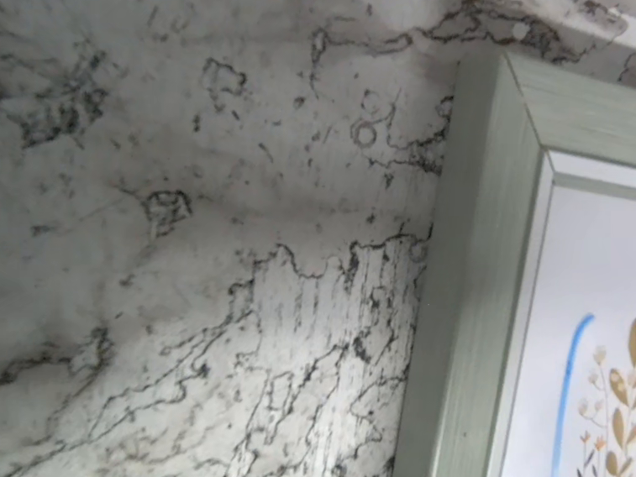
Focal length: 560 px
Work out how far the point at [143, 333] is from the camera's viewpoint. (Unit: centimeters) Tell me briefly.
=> The depth is 13.0 cm.
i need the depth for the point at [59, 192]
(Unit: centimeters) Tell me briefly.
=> Roughly 12.1 cm.
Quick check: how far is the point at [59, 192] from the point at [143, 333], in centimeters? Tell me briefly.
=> roughly 3.2 cm
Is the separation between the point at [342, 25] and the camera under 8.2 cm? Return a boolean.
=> false
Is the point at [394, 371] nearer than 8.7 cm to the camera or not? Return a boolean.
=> false
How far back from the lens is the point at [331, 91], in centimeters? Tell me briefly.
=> Estimated at 12.7 cm.
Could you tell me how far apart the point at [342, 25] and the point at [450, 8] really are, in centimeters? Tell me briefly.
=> Looks like 2.7 cm.
